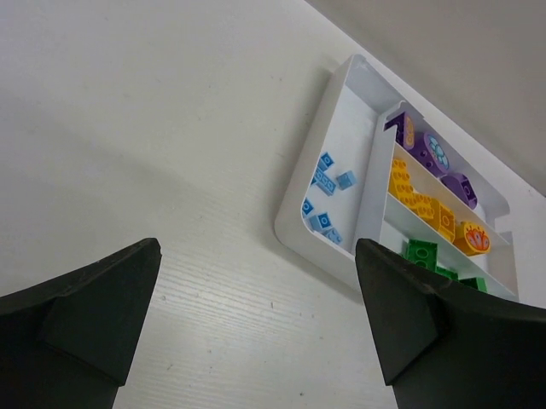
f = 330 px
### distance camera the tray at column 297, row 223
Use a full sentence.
In camera coordinates, the tray at column 297, row 223 has a depth of 27.1 cm.

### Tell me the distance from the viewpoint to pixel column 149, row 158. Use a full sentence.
Measured from the camera, pixel column 149, row 158 is 26.1 cm away.

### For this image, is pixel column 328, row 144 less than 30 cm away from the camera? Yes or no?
No

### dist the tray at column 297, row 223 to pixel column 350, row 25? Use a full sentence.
The actual distance between the tray at column 297, row 223 and pixel column 350, row 25 is close to 38.6 cm.

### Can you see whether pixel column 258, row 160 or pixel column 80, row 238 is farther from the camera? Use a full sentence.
Looking at pixel column 258, row 160 and pixel column 80, row 238, the one further back is pixel column 258, row 160.

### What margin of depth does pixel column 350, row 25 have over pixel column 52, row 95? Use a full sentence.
Behind pixel column 52, row 95, at a greater camera distance, sits pixel column 350, row 25, by 26.7 cm.

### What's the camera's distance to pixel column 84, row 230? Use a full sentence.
The camera sees pixel column 84, row 230 at a depth of 22.0 cm.

